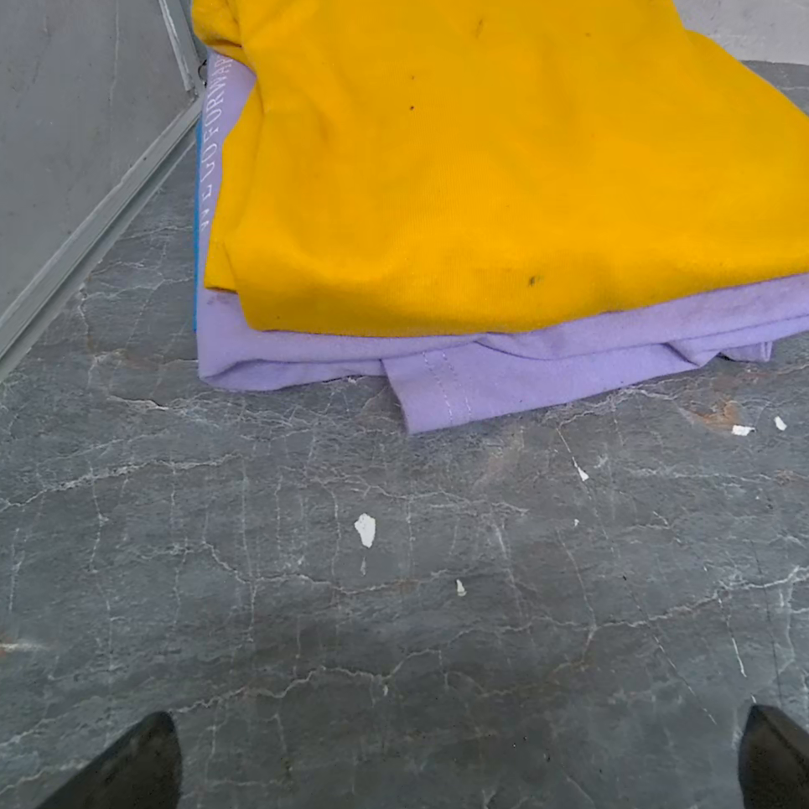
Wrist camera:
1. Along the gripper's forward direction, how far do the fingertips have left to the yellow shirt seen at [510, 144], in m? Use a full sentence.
Moving straight along its axis, the tool tip reaches the level of the yellow shirt seen at [510, 144] after 0.133 metres.
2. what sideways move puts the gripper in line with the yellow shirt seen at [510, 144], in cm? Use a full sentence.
Centering the tool tip on the yellow shirt seen at [510, 144] calls for a sideways translation of 1.6 centimetres to the right.
